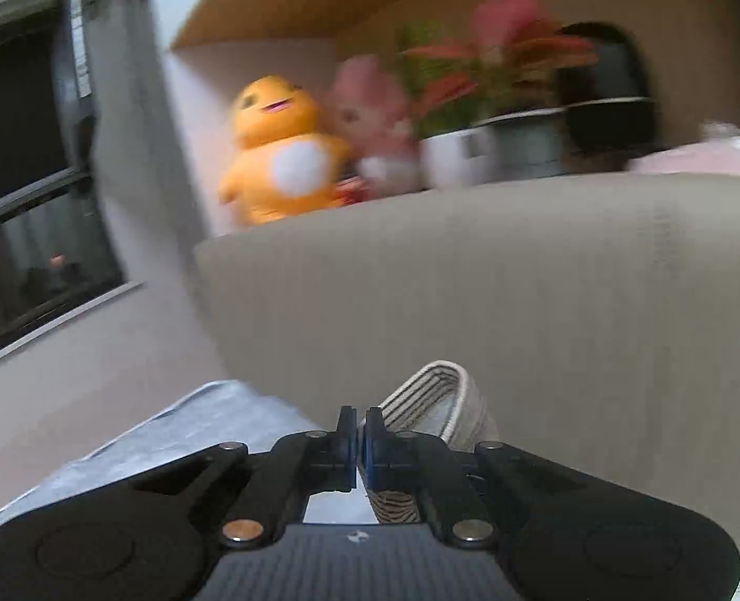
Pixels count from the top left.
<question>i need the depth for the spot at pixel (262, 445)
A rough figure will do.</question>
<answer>606 millimetres</answer>
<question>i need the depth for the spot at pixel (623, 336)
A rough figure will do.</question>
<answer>225 millimetres</answer>
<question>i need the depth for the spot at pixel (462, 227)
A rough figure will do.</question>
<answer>308 millimetres</answer>
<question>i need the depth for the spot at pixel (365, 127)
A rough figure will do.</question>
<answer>870 millimetres</answer>
